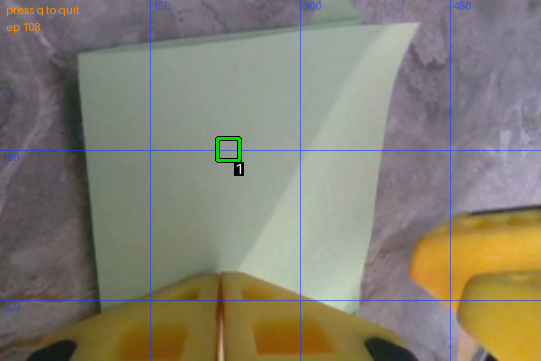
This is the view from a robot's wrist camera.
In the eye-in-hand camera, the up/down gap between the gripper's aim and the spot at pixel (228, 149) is 3.0 centimeters up.
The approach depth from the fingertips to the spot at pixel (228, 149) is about 1.1 centimeters.
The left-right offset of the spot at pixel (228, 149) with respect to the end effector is 0.2 centimeters to the right.
